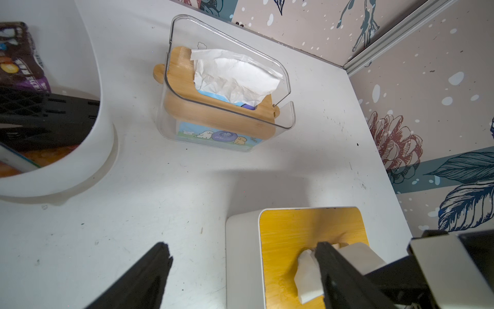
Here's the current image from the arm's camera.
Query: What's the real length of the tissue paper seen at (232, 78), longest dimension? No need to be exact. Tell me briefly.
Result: Probably 117 mm.
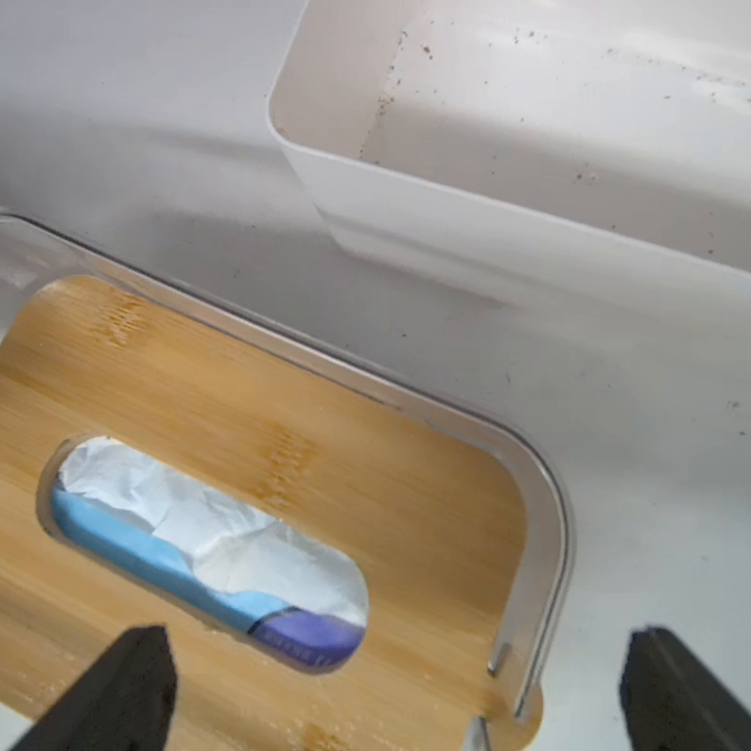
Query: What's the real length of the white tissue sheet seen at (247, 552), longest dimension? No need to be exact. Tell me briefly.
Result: Probably 101 mm.
